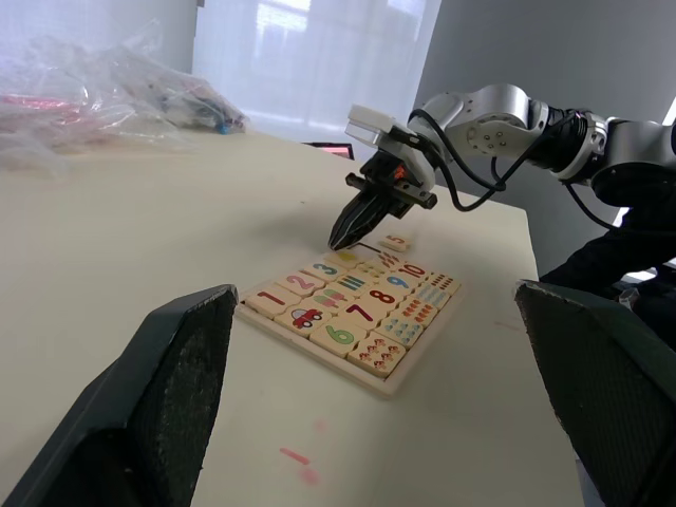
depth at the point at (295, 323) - 0.276 m.
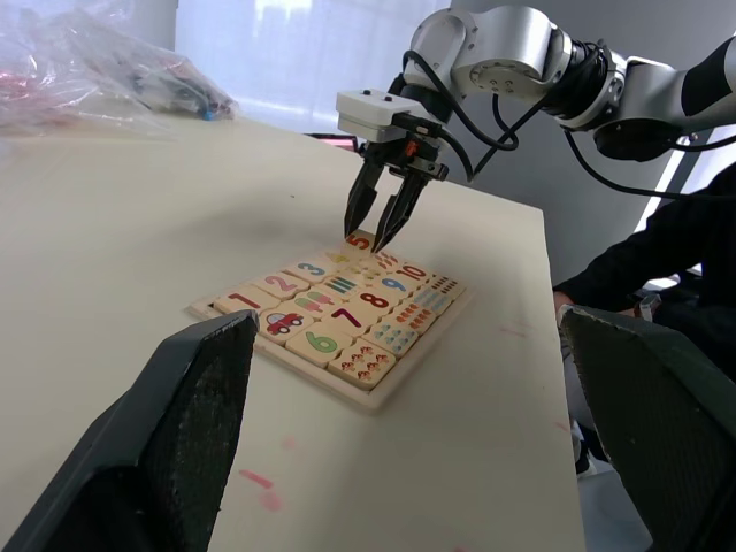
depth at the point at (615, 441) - 0.082 m.
